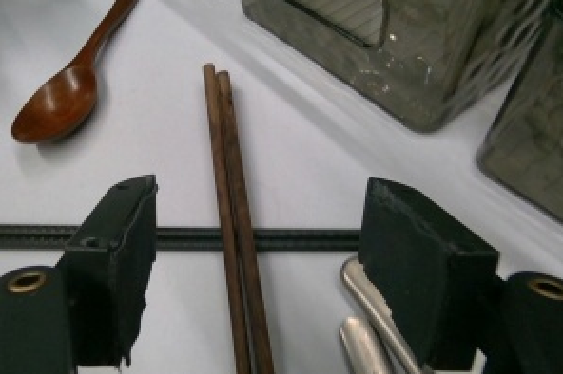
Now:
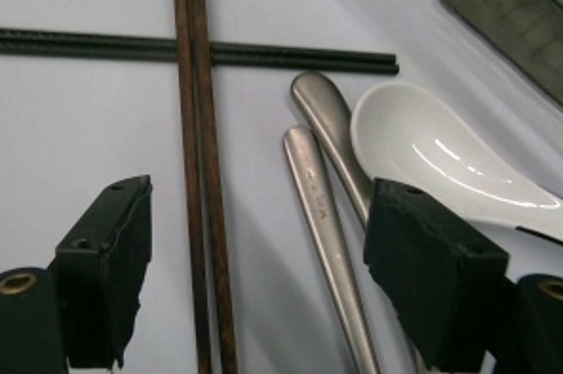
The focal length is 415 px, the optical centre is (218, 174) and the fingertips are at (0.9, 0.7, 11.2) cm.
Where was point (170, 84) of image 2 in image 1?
[216, 274]
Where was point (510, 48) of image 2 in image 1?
out of view
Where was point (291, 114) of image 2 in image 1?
[346, 303]
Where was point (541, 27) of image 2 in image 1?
out of view
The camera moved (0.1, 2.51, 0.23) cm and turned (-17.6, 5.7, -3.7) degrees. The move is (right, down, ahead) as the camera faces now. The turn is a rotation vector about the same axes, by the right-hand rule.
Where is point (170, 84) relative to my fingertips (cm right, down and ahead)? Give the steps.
Same point in image 1: (216, 274)
Lens distortion: small
Without the rotation = (216, 274) rotated by (17.6, -5.7, 3.7) degrees = (173, 143)
Shift in y = 143 - 84 = 59 px
Pixels from centre = 143 - 174 = -31 px
Depth = (focal length * move down - pixels from centre * move ahead) / shift = (415 * 2.51 - (-31) * 0.23) / 59 = (1041.65 - (-7.13)) / 59 = 1048.78 / 59 = 17.8 cm
Right of the camera = (x - centre x) * depth / focal length = (170 - 218) * 17.8 / 415 = -2.1 cm
Down from the camera = (y - centre y) * depth / focal length = (84 - 174) * 17.8 / 415 = -3.9 cm
Offset = (right, down, depth) - fingertips = (-2.1, -3.9, 17.8) - (0.9, 0.7, 11.2) = (-3.0, -4.6, 6.6) cm
Between the fingers? no
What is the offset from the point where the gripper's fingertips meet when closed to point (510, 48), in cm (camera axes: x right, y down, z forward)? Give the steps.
Same point in image 1: out of view, so can't triangulate
Depth ~ 16.2 cm
Right of the camera = (x - centre x) * depth / focal length = (510 - 218) * 16.2 / 415 = 11.4 cm
Down from the camera = (y - centre y) * depth / focal length = (48 - 174) * 16.2 / 415 = -4.9 cm
Offset = (right, down, depth) - fingertips = (11.4, -4.9, 16.2) - (0.9, 0.7, 11.2) = (10.5, -5.6, 5.0) cm
Between the fingers? no
